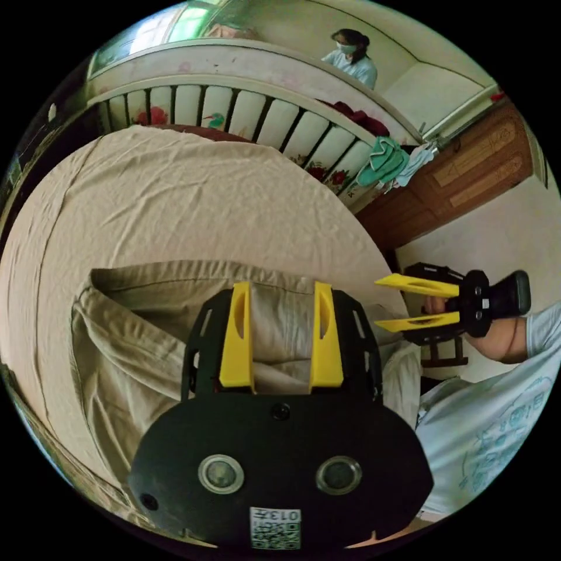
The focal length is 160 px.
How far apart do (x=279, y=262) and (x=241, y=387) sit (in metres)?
0.192

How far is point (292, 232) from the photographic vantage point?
25.9 centimetres

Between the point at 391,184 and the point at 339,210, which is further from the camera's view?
the point at 391,184

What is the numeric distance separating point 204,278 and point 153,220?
0.401 ft

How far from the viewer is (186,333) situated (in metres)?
0.159

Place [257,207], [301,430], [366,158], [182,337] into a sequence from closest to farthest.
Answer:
[301,430] < [182,337] < [257,207] < [366,158]

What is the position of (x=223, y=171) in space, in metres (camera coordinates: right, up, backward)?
(-0.107, 0.201, -0.242)

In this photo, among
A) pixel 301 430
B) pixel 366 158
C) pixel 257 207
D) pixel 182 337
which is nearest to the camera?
pixel 301 430

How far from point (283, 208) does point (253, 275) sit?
13.6 cm

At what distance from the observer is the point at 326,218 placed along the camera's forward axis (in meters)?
0.297

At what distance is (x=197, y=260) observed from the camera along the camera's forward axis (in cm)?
19.2

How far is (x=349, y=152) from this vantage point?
54.9 centimetres

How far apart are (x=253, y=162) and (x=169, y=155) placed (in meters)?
0.170

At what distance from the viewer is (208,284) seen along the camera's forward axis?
186mm

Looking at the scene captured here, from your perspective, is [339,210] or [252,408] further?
[339,210]

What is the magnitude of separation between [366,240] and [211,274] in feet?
1.028

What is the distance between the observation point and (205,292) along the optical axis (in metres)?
0.182

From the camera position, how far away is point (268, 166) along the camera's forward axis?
28.4cm

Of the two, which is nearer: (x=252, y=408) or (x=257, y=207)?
(x=252, y=408)

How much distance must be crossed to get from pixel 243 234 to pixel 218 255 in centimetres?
5.0

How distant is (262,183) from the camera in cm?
26.6

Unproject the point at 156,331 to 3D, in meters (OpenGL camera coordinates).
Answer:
(-0.124, -0.046, -0.129)

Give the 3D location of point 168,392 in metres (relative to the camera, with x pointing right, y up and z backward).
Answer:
(-0.115, -0.107, -0.118)
